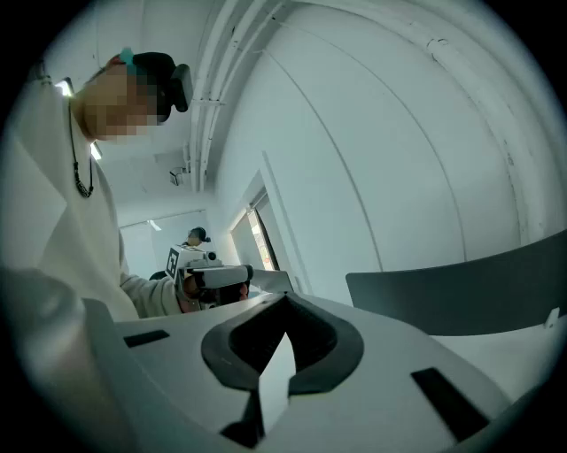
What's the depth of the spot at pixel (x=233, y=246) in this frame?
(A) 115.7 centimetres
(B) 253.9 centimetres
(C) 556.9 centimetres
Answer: (B) 253.9 centimetres
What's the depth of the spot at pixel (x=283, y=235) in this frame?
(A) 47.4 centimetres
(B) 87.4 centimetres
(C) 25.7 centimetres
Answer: (B) 87.4 centimetres
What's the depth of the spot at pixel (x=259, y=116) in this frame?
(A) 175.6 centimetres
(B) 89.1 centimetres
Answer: (B) 89.1 centimetres
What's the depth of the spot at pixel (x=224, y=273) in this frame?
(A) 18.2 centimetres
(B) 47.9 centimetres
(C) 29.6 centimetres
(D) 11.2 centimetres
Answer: (A) 18.2 centimetres
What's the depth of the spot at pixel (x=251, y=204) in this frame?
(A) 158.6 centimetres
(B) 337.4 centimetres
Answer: (A) 158.6 centimetres
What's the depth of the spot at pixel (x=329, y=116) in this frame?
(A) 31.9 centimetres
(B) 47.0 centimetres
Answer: (B) 47.0 centimetres
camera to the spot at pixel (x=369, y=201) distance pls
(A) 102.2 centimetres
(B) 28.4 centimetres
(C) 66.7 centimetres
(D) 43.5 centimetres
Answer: (D) 43.5 centimetres
